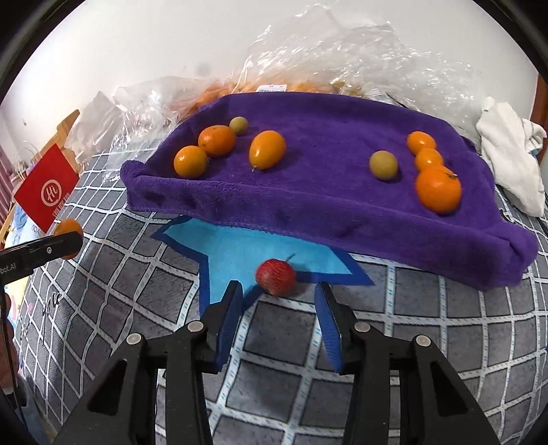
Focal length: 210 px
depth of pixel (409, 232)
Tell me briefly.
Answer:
Looks like 11.0 cm.
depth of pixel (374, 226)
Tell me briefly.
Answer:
Looks like 11.7 cm.
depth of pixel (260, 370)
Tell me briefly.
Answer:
Looks like 10.0 cm.
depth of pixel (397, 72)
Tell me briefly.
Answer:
Looks like 22.6 cm.
